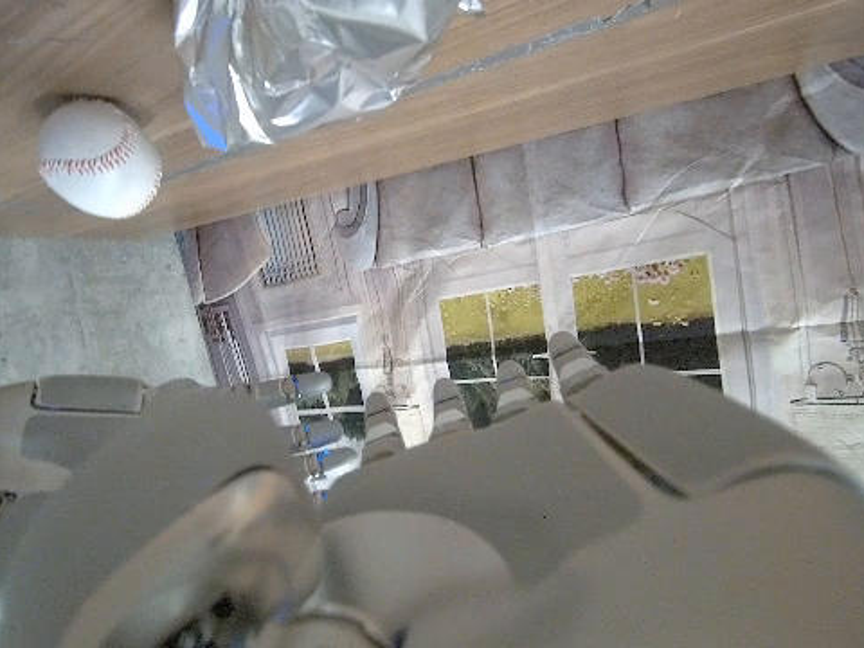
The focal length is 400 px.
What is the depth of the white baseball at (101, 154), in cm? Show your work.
True size ≈ 7.0 cm
Opposite edges: (59, 197), (135, 121)
Size in pixels = √((135 − 59)² + (197 − 121)²) = 107 px
Distance = focal length × true size ÷ size in pixels = 400 × 7.0 ÷ 107 = 26.2 cm
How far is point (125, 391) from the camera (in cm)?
21.4
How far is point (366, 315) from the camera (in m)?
0.716
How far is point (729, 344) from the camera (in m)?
0.453
